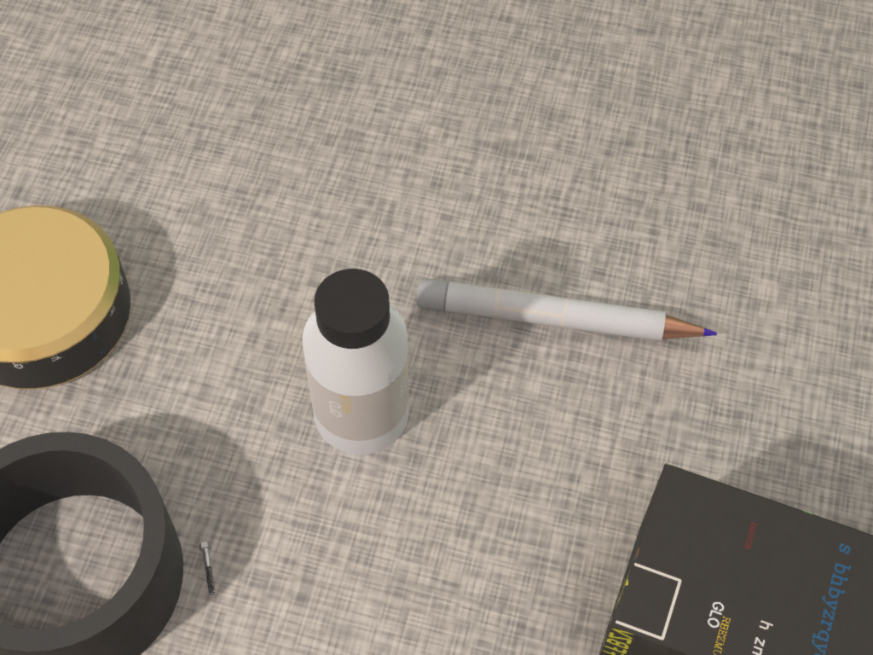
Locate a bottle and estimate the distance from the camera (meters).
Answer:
(356, 363), 0.538 meters

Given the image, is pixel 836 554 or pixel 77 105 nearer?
pixel 836 554

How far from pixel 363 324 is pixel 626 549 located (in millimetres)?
161

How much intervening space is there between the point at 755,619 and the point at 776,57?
1.154ft

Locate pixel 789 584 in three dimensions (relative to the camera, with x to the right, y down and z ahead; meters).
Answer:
(0.133, 0.097, 0.500)

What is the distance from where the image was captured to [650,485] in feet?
1.962

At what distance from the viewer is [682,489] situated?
1.701 ft

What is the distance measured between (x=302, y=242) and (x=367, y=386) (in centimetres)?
13.7

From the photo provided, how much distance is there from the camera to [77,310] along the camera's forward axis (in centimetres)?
60.0

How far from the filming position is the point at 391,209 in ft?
2.204

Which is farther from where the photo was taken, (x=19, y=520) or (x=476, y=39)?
(x=476, y=39)

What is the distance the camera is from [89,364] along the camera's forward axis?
616 millimetres

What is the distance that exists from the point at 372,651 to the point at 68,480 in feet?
0.497

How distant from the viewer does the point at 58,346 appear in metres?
0.593

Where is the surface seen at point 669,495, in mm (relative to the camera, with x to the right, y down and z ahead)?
(91, 65, 517)

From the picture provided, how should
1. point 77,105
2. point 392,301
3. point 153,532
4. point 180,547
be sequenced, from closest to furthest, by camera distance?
1. point 153,532
2. point 180,547
3. point 392,301
4. point 77,105

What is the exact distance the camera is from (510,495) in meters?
0.595

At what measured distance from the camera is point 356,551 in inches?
22.88
